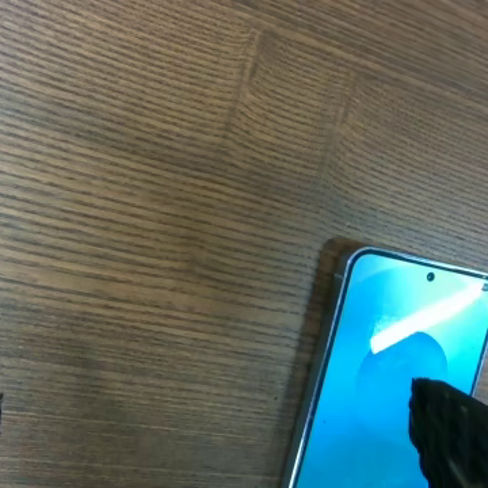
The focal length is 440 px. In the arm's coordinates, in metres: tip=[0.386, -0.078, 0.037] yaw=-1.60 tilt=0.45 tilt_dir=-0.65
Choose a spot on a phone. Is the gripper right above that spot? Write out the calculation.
Phone: at (415, 309)
Where the gripper would land: (166, 334)
Offset right in the image ≈ 0.090 m
Offset up in the image ≈ 0.005 m
Image right, in the arm's axes = (cos(yaw), sin(yaw)) = (cos(-1.60), sin(-1.60)) = (-0.029, -1.000)
Image up, in the arm's axes = (-sin(yaw), cos(yaw)) = (1.000, -0.029)
Move = offset right × image right + offset up × image up = 0.090 × (-0.029, -1.000) + 0.005 × (1.000, -0.029) = (0.002, -0.090) m
Goal = tip + move = (0.386, -0.078) + (0.002, -0.090) = (0.388, -0.168) m
Distance to move = √(0.002² + (-0.090)²) = 0.090 m
Lined up (within 0.02 m)? 0.090 ≥ 0.02, so no
